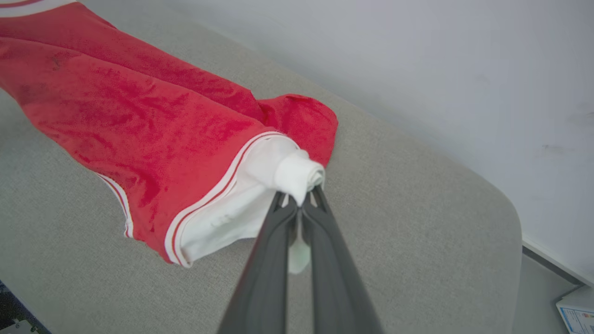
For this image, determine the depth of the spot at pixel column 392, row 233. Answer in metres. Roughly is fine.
0.33 meters

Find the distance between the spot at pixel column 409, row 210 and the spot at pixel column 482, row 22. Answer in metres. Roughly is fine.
0.33 meters

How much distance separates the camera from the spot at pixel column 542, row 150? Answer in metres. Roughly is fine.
0.44 meters

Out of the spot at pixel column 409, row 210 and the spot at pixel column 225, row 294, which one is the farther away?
the spot at pixel column 409, row 210

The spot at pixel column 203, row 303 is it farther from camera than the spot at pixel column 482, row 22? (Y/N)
N

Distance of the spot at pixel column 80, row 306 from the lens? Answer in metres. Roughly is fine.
0.26 meters

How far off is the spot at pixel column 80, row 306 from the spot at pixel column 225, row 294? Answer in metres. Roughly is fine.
0.18 meters

